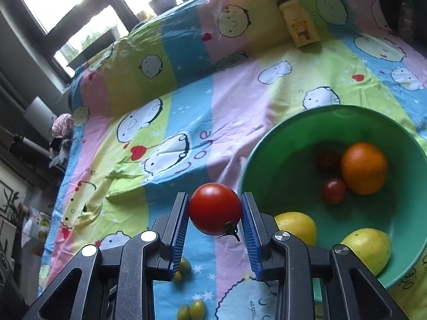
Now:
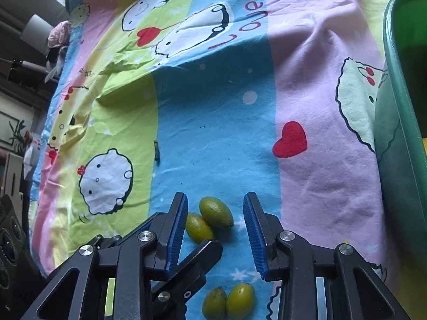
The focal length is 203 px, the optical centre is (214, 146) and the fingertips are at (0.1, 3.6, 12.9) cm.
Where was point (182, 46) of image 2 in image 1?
[161, 167]
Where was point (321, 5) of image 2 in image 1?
[245, 131]
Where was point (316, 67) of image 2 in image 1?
[231, 182]
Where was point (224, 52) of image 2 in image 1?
[183, 176]
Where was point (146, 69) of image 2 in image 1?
[139, 182]
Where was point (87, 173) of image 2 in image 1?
[102, 245]
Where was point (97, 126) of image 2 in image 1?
[108, 216]
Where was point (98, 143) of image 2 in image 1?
[109, 227]
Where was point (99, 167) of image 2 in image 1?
[111, 242]
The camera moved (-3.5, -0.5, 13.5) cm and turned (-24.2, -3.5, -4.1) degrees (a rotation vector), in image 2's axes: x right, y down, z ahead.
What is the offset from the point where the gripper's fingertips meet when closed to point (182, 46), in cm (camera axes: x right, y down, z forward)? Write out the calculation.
In image 1: (161, 167)
Lens distortion: too large to triangulate
Depth ≈ 20.3 cm
Right of the camera ≈ -3.5 cm
Down from the camera ≈ -11.0 cm
Offset = (right, down, depth) − fingertips = (-3.5, -11.0, 20.3) − (0.1, 3.6, 12.9) = (-3.6, -14.6, 7.4) cm
Would closing now pinch that exact spot? no
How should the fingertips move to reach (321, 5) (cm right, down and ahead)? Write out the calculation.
In image 1: (245, 131)
Lens distortion: too large to triangulate
Depth ≈ 14.8 cm
Right of the camera ≈ 10.9 cm
Down from the camera ≈ -14.3 cm
Offset = (right, down, depth) − fingertips = (10.9, -14.3, 14.8) − (0.1, 3.6, 12.9) = (10.8, -17.9, 1.9) cm
Would closing now pinch that exact spot? no
